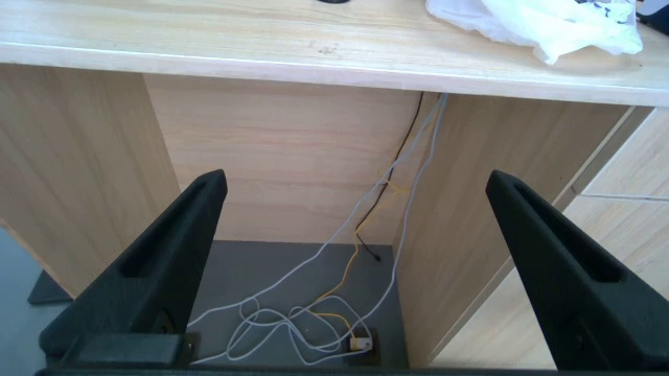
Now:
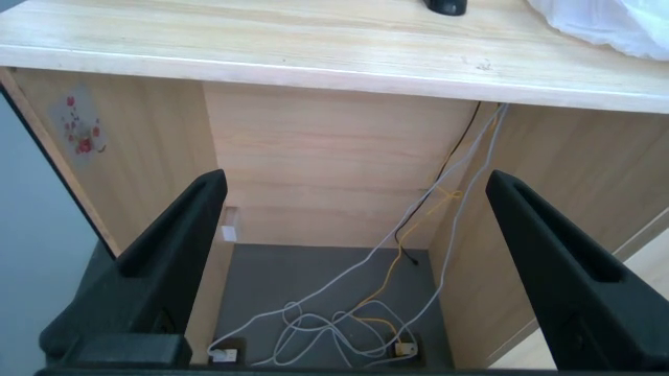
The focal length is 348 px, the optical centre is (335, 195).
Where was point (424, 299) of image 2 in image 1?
[384, 294]
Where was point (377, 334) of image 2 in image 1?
[333, 329]
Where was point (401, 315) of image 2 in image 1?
[358, 310]
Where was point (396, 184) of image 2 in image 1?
[350, 179]
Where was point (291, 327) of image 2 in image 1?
[246, 322]
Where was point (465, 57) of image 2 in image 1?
[310, 40]
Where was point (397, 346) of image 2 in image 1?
[352, 340]
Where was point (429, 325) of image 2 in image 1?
[384, 320]
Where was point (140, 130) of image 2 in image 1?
[49, 120]
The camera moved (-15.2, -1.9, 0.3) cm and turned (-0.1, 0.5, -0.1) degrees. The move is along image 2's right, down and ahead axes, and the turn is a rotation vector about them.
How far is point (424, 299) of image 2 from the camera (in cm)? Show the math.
Match in image 1: (384, 294)
Lens distortion: small
Without the rotation = (384, 294) rotated by (0.1, -0.5, 0.1) degrees = (381, 293)
Parallax in x = 381 - 424 = -43 px
Pixels from centre = 381 - 335 = 46 px
Depth = (focal length * move right - pixels from centre * move ahead) / parallax = (348 * (-15.2) - 46 * 0.3) / (-43) = (-5289.6 - 13.8) / (-43) = -5303.4 / (-43) = 123.3 cm
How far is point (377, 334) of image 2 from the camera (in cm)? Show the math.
Match in image 1: (333, 329)
Lens distortion: small
Without the rotation = (333, 329) rotated by (0.1, -0.5, 0.1) degrees = (330, 328)
Parallax in x = 330 - 377 = -47 px
Pixels from centre = 330 - 335 = -5 px
Depth = (focal length * move right - pixels from centre * move ahead) / parallax = (348 * (-15.2) - (-5) * 0.3) / (-47) = (-5289.6 - (-1.5)) / (-47) = -5288.1 / (-47) = 112.5 cm
